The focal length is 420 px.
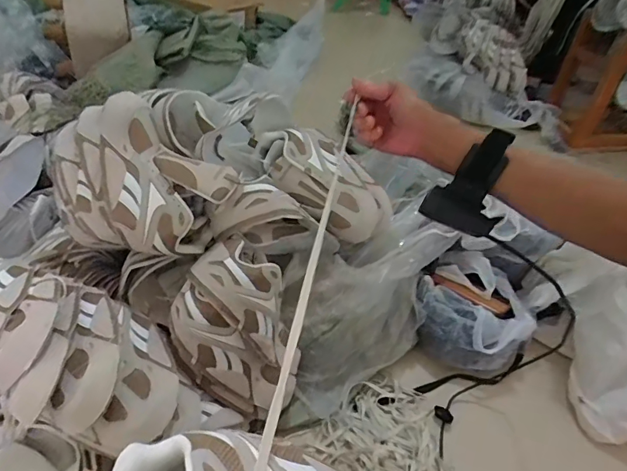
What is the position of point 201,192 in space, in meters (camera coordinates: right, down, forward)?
(-0.166, -0.063, 0.627)

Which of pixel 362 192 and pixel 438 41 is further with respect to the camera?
pixel 438 41

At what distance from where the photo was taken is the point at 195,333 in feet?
2.02

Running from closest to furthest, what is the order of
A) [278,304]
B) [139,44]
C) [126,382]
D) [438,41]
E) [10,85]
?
[126,382]
[278,304]
[10,85]
[139,44]
[438,41]

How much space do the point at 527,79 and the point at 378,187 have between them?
118.5 centimetres

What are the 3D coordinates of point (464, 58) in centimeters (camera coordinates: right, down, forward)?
(56.9, -66.6, 159.9)

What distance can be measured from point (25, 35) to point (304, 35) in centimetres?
96.3

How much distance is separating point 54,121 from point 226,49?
0.56 meters

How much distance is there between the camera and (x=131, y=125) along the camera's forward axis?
2.033ft

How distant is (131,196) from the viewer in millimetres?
613

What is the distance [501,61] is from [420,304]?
1.30 m

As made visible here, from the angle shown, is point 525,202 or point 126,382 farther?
point 126,382

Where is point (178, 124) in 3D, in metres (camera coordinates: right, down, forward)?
(-0.265, -0.217, 0.833)

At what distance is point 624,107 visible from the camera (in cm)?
150.1

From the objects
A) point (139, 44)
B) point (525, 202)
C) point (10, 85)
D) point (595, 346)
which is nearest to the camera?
point (525, 202)

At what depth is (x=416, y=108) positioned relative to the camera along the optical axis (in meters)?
0.43

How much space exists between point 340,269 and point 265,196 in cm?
19.5

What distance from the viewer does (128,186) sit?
614mm

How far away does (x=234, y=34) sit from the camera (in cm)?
132.4

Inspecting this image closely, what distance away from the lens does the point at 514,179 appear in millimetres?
390

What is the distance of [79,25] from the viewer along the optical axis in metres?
1.29

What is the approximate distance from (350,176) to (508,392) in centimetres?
50.4

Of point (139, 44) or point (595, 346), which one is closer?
point (595, 346)
